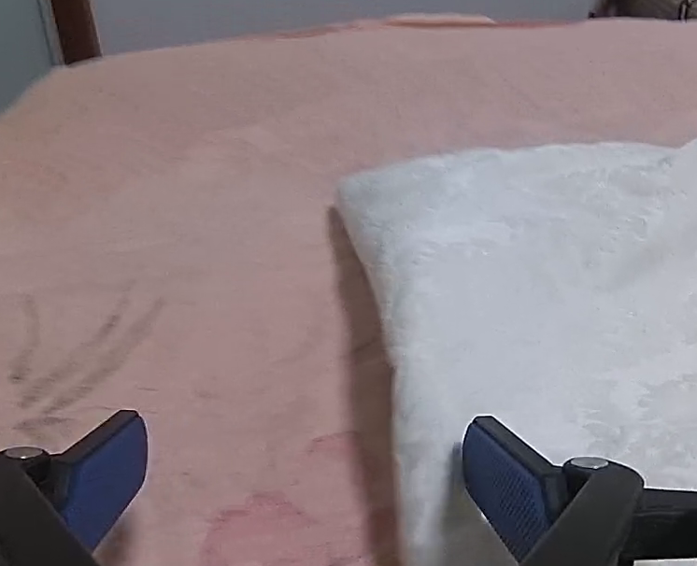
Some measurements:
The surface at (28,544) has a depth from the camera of 0.074 meters.
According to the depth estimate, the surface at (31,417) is 0.216 meters from the camera.
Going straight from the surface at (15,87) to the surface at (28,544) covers 1.330 meters.
